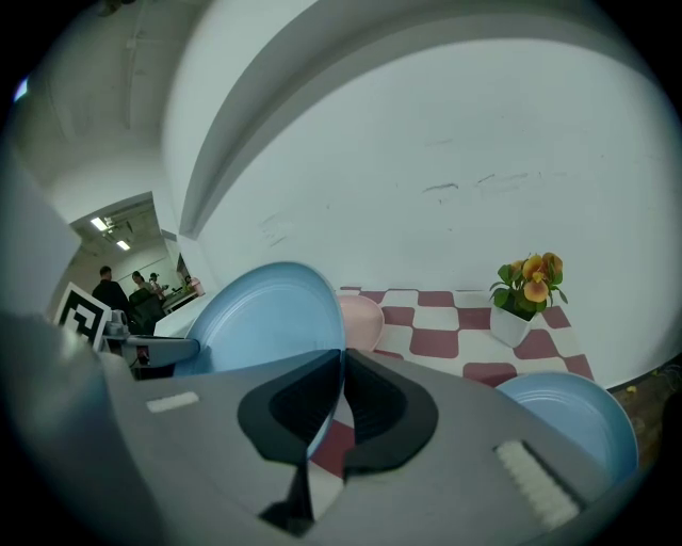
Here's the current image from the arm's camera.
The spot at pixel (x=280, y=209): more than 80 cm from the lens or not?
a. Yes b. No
b
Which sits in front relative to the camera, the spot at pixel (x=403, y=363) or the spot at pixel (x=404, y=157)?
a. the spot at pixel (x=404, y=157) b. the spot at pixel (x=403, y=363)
b
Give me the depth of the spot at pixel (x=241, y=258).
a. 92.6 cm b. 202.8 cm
a
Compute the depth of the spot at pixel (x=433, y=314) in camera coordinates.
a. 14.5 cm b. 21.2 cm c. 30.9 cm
c
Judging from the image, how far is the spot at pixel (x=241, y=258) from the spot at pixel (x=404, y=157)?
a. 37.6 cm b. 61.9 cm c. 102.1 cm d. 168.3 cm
c
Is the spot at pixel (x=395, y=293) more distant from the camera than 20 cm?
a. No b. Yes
b
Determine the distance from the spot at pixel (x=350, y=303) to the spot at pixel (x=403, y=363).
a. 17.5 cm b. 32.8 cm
b
